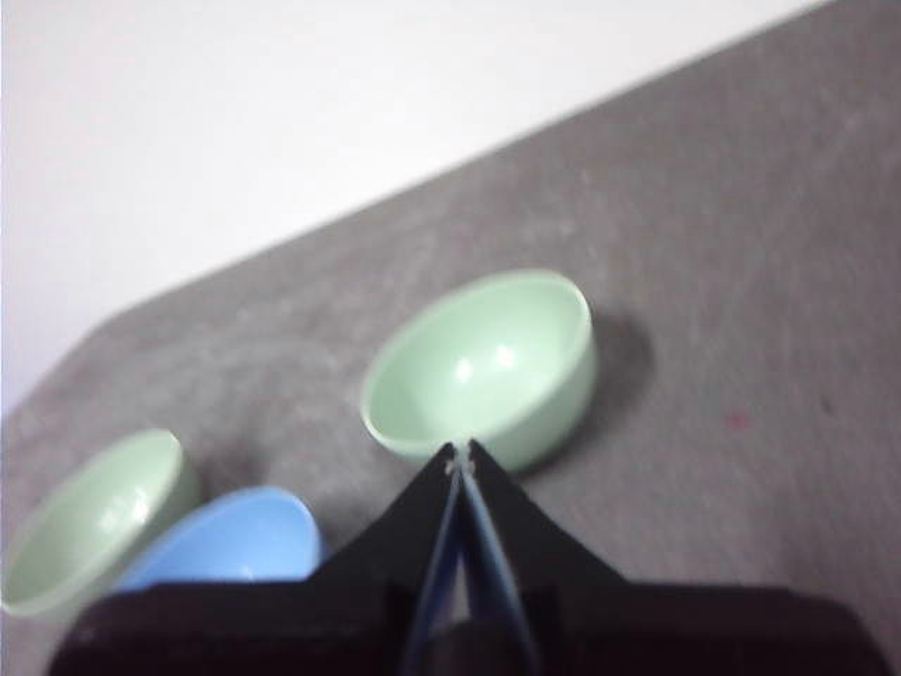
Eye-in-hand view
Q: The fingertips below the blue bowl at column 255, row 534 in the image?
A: no
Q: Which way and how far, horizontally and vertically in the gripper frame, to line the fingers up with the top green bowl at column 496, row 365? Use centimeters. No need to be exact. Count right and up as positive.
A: (2, -9)
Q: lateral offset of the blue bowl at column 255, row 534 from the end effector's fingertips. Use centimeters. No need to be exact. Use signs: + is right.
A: -11
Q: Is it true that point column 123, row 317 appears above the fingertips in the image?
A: yes
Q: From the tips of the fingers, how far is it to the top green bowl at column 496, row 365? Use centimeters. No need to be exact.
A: 27
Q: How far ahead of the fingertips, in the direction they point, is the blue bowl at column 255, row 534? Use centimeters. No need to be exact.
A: 17
